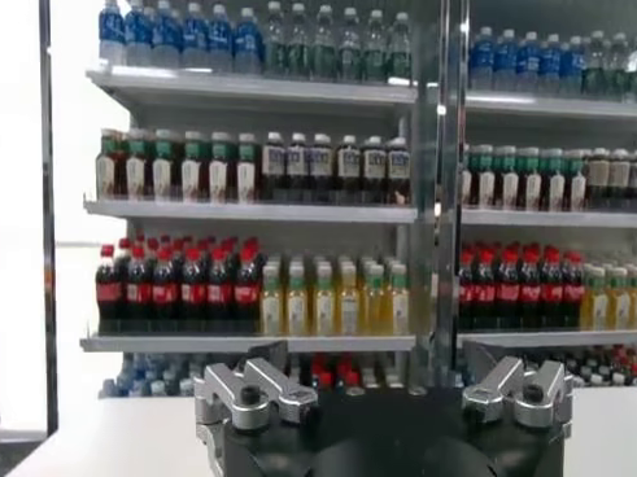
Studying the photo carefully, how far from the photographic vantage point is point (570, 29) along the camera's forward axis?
1.419 m

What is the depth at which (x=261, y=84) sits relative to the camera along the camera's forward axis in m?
1.203

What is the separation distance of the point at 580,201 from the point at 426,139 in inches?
21.32

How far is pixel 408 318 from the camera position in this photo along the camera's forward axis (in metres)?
1.191

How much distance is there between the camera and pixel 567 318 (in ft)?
4.058

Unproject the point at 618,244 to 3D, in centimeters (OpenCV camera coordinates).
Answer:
(117.8, 2.2, 158.6)

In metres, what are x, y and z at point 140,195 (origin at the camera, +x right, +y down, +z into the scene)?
(-0.475, -0.116, 1.190)

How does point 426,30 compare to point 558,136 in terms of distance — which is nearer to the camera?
point 426,30

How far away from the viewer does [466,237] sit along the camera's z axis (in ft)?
4.945

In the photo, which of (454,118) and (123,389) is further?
(123,389)

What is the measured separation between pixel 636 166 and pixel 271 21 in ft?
3.861

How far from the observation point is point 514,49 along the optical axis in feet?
4.149

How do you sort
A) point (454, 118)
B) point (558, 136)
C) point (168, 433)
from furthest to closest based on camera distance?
point (558, 136) > point (454, 118) > point (168, 433)

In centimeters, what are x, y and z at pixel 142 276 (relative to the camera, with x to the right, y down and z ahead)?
(-45.9, 10.0, 115.4)

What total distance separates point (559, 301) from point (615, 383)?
0.999 feet

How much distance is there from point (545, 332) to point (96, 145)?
1.706m

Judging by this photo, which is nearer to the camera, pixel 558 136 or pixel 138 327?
pixel 138 327

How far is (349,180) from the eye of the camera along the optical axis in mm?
1219

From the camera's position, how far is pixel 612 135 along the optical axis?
153.8 centimetres

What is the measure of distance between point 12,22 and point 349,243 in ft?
5.084

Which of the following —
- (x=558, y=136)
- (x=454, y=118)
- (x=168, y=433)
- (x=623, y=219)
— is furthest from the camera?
(x=558, y=136)

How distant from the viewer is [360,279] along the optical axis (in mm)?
1237

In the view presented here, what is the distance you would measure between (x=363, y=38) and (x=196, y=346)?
3.228ft
